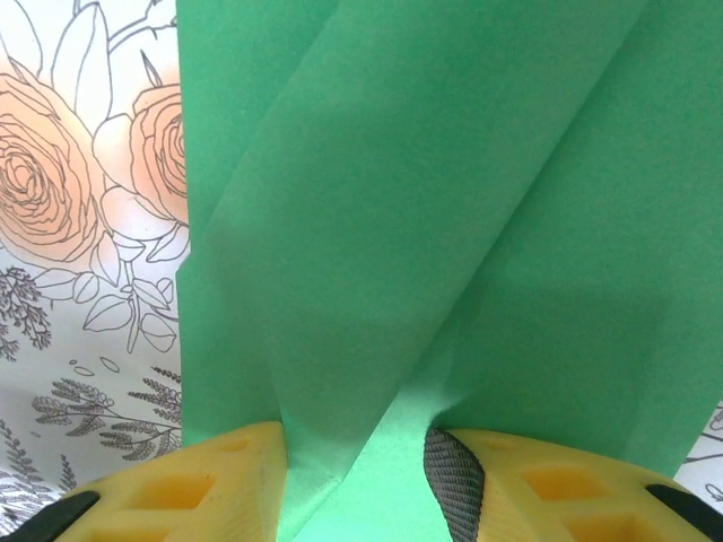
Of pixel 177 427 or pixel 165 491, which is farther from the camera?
pixel 177 427

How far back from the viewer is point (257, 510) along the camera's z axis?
69 millimetres

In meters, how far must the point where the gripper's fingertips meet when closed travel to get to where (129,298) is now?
0.061

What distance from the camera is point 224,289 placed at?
3.28 inches

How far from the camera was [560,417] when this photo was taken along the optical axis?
7.6cm

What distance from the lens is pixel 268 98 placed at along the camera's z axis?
6.9 cm

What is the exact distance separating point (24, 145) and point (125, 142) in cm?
2.5

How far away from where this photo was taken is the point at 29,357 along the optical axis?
0.377ft

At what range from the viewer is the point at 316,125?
0.066 m

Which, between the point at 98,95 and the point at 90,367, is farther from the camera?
the point at 90,367

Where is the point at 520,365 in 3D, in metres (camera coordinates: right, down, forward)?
(0.026, 0.016, 0.075)

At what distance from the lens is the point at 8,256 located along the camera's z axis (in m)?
0.101

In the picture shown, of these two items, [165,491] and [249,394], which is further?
[249,394]

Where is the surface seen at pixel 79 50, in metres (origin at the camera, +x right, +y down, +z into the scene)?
(-0.049, -0.038, 0.075)

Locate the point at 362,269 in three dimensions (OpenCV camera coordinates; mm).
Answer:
(0, 0, 73)

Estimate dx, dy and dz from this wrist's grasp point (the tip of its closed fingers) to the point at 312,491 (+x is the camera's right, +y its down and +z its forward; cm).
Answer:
(-1.3, 1.5, 0.7)

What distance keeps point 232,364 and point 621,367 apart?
0.072 meters

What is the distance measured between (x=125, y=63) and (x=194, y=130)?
1.6cm

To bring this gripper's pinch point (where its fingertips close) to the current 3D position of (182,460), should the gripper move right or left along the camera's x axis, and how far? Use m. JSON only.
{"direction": "left", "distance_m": 0.031}

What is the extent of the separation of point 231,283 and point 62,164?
0.139ft

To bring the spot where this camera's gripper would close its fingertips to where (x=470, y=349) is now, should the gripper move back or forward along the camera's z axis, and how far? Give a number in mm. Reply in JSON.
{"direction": "back", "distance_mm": 18}

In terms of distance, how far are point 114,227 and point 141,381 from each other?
4.0 cm

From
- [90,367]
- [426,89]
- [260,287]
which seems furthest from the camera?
[90,367]

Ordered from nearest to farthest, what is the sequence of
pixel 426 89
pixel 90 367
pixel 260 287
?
1. pixel 426 89
2. pixel 260 287
3. pixel 90 367

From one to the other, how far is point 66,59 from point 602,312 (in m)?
0.100

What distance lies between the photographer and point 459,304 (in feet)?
0.239

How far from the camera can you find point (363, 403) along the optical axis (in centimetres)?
8.5
